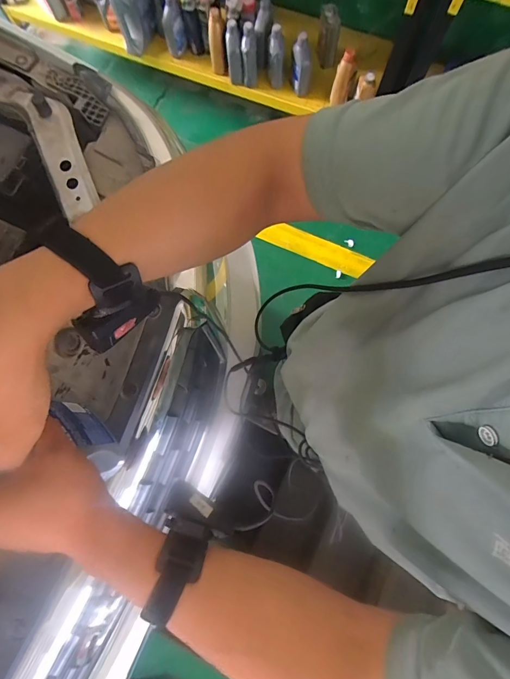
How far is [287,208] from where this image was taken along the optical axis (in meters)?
0.279

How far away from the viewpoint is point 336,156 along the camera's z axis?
23.3 cm

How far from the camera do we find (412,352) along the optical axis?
0.875ft

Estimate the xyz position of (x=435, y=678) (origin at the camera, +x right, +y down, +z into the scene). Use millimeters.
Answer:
(112, 210, 208)

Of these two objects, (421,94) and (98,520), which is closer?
(421,94)

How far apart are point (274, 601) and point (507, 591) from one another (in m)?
0.159

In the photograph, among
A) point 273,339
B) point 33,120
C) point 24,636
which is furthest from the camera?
point 273,339

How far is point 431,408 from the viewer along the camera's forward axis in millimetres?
235

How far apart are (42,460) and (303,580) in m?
0.243

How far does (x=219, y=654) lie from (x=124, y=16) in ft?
6.720

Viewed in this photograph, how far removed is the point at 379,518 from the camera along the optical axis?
1.152ft

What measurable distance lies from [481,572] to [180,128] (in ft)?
6.717

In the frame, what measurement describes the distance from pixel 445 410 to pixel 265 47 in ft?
5.826

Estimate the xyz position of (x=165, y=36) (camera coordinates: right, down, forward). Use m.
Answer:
(-0.410, -1.391, 1.544)

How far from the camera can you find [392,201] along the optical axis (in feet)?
0.778

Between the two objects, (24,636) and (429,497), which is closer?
(429,497)

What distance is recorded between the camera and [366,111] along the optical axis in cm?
22.4

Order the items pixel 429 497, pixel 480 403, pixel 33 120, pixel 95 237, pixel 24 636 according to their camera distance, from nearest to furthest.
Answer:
pixel 480 403, pixel 95 237, pixel 429 497, pixel 24 636, pixel 33 120

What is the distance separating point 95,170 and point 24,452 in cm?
54.1

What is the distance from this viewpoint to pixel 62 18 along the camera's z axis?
1.593 meters

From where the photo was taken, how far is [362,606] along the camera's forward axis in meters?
0.283

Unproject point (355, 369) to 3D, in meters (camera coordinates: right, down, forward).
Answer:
(0.108, 0.032, 0.363)

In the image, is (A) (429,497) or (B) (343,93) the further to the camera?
(B) (343,93)
